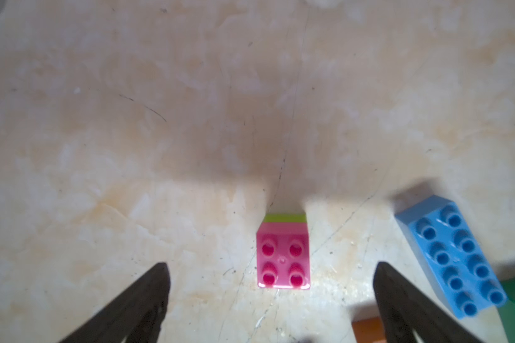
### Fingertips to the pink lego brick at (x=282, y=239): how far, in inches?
about 1.2 in

